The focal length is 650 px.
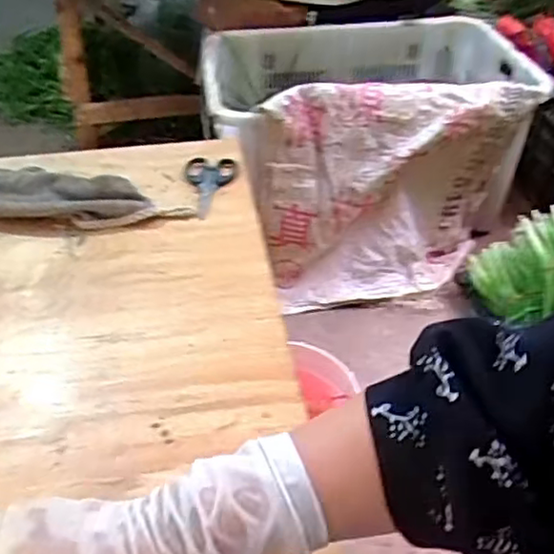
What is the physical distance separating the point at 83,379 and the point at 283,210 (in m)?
0.835

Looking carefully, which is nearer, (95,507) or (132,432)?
(95,507)

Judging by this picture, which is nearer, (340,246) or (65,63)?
(340,246)

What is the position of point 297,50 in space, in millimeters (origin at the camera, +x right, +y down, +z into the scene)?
(58, -641, 1841)

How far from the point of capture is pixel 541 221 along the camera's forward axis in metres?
1.350

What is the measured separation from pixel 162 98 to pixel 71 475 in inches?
60.57

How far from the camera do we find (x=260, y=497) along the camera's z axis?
0.308 m

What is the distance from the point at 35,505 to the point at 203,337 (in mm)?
267

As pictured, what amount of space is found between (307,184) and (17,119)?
1.307 metres

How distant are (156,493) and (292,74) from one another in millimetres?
1644

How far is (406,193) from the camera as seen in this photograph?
140.1 centimetres

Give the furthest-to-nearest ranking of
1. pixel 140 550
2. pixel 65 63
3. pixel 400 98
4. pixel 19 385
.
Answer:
pixel 65 63 > pixel 400 98 > pixel 19 385 > pixel 140 550

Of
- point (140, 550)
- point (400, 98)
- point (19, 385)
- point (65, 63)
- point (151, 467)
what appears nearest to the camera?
point (140, 550)

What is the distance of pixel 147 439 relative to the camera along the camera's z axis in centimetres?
48.5

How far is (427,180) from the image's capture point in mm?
1410

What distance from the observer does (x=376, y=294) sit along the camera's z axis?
143.3 cm

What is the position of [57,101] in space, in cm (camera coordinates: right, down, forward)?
(-70.3, -56.2, 205.1)

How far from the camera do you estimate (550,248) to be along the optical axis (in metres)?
1.285

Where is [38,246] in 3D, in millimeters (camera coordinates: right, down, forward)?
(-248, -32, 667)

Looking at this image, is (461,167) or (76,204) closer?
(76,204)

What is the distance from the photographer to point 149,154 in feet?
2.691

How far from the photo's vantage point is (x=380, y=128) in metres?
1.335

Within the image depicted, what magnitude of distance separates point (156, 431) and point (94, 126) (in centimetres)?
166.0
